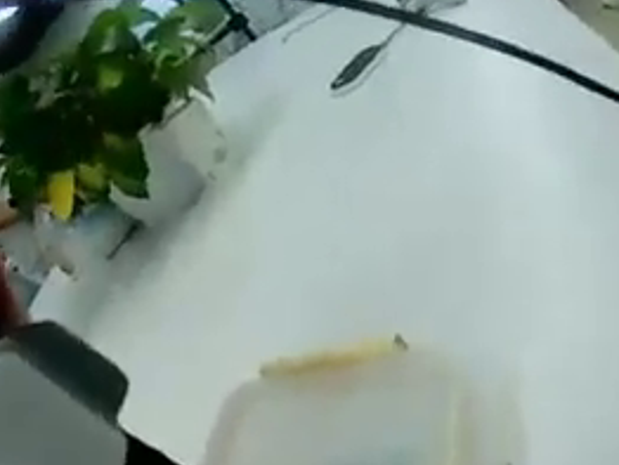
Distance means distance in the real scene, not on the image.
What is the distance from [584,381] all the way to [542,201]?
13.1cm

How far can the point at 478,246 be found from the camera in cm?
28.2

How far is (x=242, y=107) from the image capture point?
0.978m

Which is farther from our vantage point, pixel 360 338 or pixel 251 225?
pixel 251 225

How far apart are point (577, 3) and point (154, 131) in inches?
113.95

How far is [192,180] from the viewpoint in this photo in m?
0.675

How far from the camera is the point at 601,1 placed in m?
2.366

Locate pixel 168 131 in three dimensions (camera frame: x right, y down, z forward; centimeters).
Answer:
(-18.4, -13.8, 62.8)

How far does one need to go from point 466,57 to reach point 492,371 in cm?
41.9

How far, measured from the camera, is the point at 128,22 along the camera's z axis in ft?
1.901

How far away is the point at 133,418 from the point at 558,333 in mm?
338

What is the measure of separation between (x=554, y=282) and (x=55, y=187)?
557 millimetres

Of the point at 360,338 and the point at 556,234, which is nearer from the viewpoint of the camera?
the point at 556,234

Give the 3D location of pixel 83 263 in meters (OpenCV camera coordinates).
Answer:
(-0.409, 0.031, 0.840)

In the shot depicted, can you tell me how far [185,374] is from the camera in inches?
14.85

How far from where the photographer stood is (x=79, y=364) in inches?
3.95

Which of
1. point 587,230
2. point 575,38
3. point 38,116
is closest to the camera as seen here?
point 587,230

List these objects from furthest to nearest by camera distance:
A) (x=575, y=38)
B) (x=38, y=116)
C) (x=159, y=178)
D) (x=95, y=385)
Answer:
(x=159, y=178)
(x=38, y=116)
(x=575, y=38)
(x=95, y=385)

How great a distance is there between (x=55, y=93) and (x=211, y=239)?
11.12 inches

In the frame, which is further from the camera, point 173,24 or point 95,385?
point 173,24

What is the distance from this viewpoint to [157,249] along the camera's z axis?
2.135 ft

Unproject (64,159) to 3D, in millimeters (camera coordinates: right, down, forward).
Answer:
(-302, -106, 563)

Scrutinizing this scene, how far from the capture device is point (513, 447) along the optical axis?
17.8 centimetres
